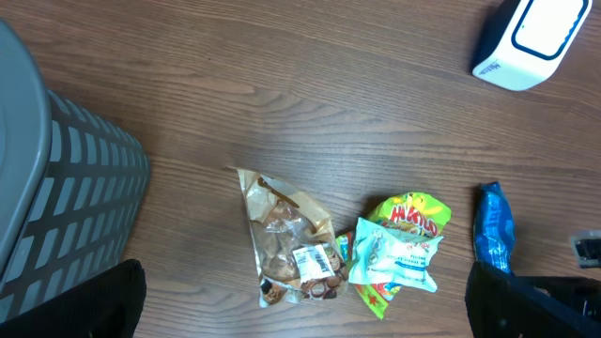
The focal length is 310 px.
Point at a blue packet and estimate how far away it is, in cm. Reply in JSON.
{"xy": [493, 224], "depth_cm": 42.5}
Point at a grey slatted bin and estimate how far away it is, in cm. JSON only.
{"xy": [76, 170], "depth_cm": 20.3}
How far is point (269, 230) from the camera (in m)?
0.384
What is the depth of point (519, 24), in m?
0.392
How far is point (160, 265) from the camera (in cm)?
41.1
